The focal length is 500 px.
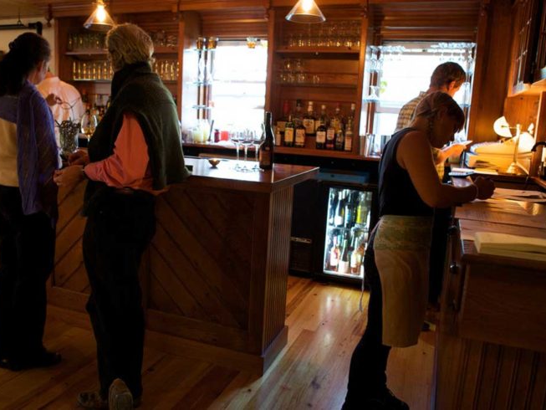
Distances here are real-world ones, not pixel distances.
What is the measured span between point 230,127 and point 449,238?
10.4ft

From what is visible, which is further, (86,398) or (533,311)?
(86,398)

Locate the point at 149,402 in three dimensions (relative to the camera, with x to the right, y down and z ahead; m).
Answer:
(-0.55, 0.87, 2.20)

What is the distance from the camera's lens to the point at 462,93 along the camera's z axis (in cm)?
410

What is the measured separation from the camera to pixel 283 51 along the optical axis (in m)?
4.47

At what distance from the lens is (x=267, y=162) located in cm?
270

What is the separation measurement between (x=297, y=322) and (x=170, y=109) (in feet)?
5.75

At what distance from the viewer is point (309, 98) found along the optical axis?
472 centimetres

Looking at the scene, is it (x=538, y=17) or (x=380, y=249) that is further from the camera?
(x=538, y=17)

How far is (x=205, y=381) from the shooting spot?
7.89ft

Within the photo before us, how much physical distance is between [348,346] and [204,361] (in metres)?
0.84

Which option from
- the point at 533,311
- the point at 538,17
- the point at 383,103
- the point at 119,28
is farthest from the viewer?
the point at 383,103

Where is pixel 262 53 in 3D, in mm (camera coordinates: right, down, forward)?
(-109, -1506, 4968)

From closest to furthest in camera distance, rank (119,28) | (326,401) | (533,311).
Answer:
(533,311) < (119,28) < (326,401)

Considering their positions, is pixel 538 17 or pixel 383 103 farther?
pixel 383 103

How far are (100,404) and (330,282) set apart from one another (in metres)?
2.27

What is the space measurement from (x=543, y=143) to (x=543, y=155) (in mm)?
505

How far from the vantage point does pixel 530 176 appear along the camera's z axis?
301 cm

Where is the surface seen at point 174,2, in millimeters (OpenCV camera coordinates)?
(-922, -1886, 4648)

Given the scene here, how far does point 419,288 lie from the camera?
77.5 inches

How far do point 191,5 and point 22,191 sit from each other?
3.03 metres

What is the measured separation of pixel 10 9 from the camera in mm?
5939

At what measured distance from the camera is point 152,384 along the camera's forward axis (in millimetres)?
2348
